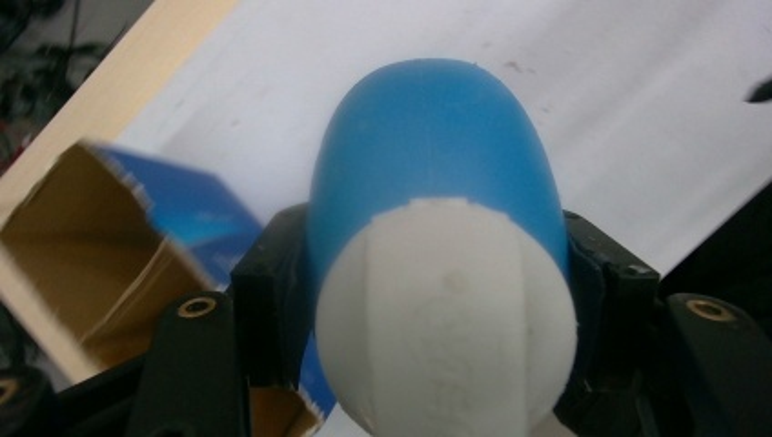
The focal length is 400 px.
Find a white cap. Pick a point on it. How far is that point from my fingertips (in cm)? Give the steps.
Where the fingertips would meet: pixel (422, 241), depth ≈ 11.2 cm
White cap: pixel (446, 321), depth ≈ 5.6 cm
Ahead = object depth - fingertip depth = 5.6 - 11.2 = -5.6 cm
Right of the fingertips ≈ -0.2 cm
Down from the fingertips ≈ 0.8 cm
Distance = √(ahead² + right² + down²) = √((-5.6)² + (-0.2)² + 0.8²) = 5.7 cm
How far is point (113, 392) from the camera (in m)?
0.065
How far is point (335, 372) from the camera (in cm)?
6.4
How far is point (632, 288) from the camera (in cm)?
7.1
